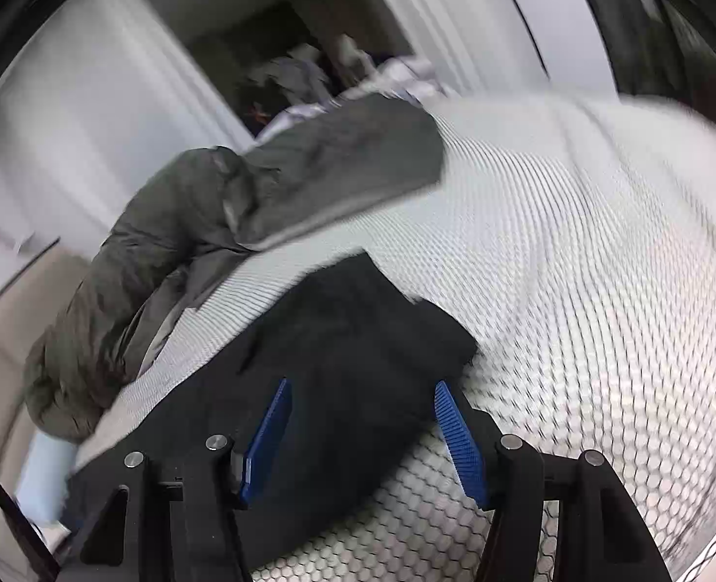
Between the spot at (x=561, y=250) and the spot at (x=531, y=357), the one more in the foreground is the spot at (x=531, y=357).
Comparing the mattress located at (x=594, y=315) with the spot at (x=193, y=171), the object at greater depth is the spot at (x=193, y=171).
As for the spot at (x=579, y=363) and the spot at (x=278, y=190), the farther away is the spot at (x=278, y=190).
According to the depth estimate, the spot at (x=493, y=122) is 0.514 metres from the camera.
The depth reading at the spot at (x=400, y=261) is 0.348 metres.
